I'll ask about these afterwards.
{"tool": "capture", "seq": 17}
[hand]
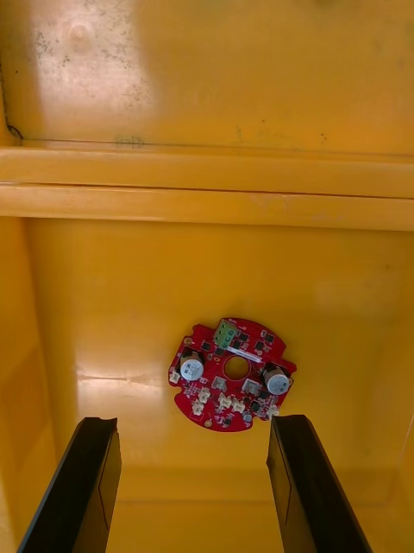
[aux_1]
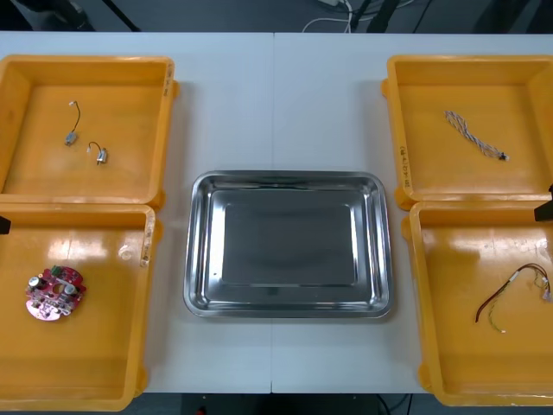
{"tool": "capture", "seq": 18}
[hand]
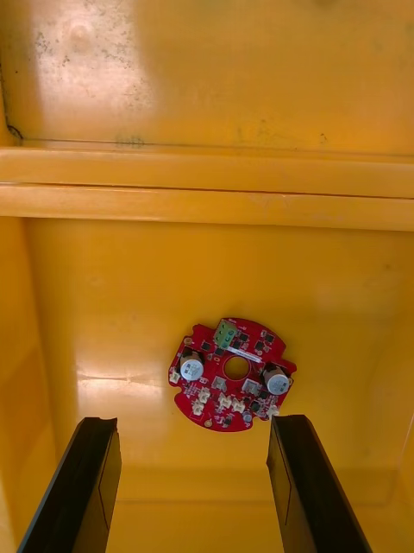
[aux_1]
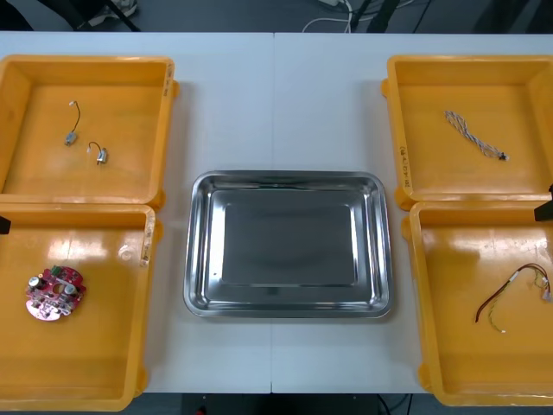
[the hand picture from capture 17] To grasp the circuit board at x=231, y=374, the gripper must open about four inches.
